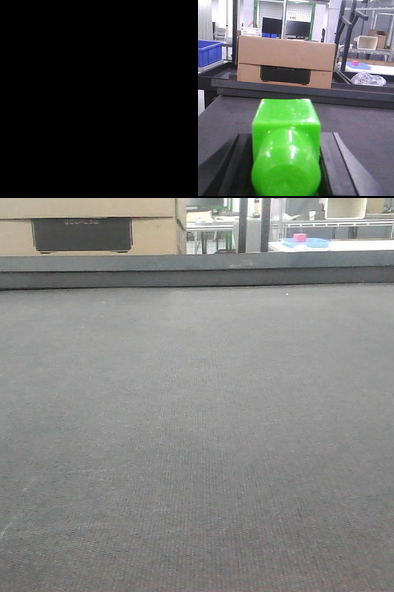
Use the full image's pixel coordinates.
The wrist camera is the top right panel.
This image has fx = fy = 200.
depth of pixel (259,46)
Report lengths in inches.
Pixel (259,46) lies at roughly 35.5 in from the camera.
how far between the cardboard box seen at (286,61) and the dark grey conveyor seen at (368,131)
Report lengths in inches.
The distance separating the cardboard box seen at (286,61) and the dark grey conveyor seen at (368,131) is roughly 17.9 in.
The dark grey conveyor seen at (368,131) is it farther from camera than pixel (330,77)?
No.
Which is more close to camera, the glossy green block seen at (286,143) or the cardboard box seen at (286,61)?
Between the glossy green block seen at (286,143) and the cardboard box seen at (286,61), the lens is nearest to the glossy green block.
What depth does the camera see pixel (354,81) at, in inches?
The range from the camera to pixel (354,81) is 65.4 in.
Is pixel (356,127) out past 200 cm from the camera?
No.
